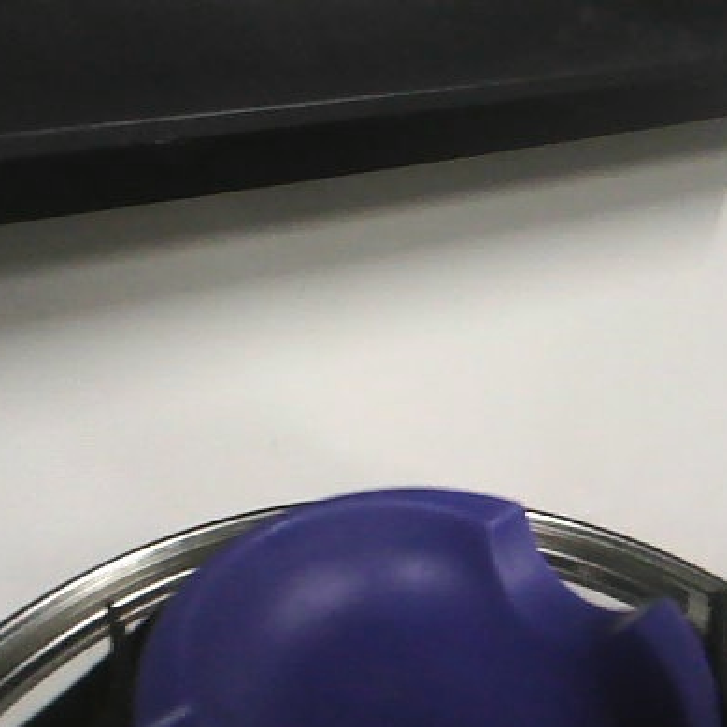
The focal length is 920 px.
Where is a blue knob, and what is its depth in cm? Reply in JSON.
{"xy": [384, 709], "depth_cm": 10.7}
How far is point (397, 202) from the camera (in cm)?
36.3
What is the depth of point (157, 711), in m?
0.090
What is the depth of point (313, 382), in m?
0.370
